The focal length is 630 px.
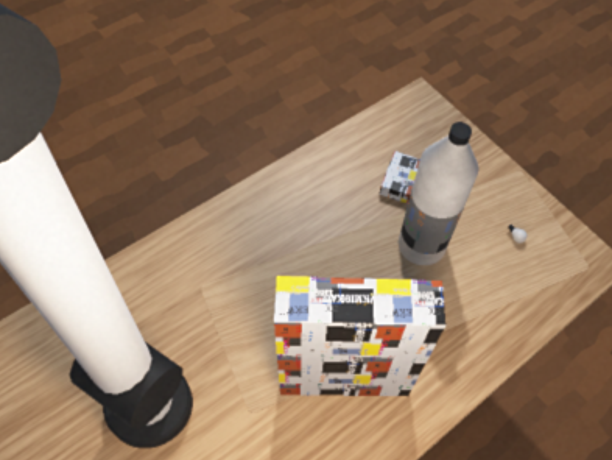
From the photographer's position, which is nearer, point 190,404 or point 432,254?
point 190,404

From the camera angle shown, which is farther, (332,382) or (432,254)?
(432,254)

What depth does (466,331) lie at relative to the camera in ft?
3.367

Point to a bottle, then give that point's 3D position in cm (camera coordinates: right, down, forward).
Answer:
(438, 197), at (19.6, -4.8, 91.4)

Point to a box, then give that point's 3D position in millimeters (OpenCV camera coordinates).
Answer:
(399,176), at (174, -98, 1155)

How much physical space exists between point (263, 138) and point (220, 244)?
955 mm

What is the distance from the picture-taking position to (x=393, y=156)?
1.179 metres

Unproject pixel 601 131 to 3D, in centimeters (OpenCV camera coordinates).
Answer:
(100.3, -33.4, 205.2)

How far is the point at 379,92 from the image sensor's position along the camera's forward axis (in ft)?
6.960

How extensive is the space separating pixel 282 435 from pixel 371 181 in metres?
0.496

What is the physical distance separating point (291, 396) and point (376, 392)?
0.131m

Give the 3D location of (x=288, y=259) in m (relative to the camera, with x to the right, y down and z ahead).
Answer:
(-0.028, 0.052, 1.094)

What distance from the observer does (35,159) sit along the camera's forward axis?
445 mm

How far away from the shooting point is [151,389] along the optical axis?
785 millimetres

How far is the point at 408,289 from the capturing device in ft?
2.443

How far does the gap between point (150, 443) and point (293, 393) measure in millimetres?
216

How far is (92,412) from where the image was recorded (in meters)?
0.956

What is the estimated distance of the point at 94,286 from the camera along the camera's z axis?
586mm
